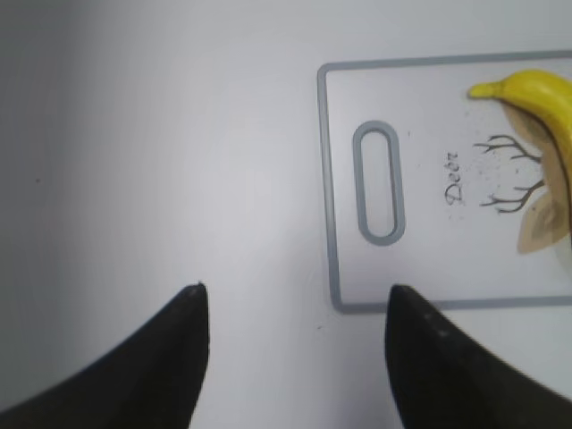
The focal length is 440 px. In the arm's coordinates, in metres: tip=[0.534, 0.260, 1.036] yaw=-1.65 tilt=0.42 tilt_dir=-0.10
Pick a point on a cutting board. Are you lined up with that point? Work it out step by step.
Cutting board: at (417, 183)
Spot straight below the gripper: (287, 256)
Offset right in the picture ≈ 0.113 m
Offset up in the picture ≈ 0.065 m
Picture right, in the arm's axes = (cos(yaw), sin(yaw)) = (cos(-1.65), sin(-1.65)) = (-0.079, -0.997)
Picture up, in the arm's axes = (-sin(yaw), cos(yaw)) = (0.997, -0.079)
Move = offset right × picture right + offset up × picture up = 0.113 × (-0.079, -0.997) + 0.065 × (0.997, -0.079) = (0.056, -0.118) m
Goal = tip + move = (0.534, 0.260) + (0.056, -0.118) = (0.590, 0.142) m
Length of the move = √(0.056² + (-0.118)²) = 0.131 m
Lined up (within 0.02 m)? 0.131 ≥ 0.02, so no
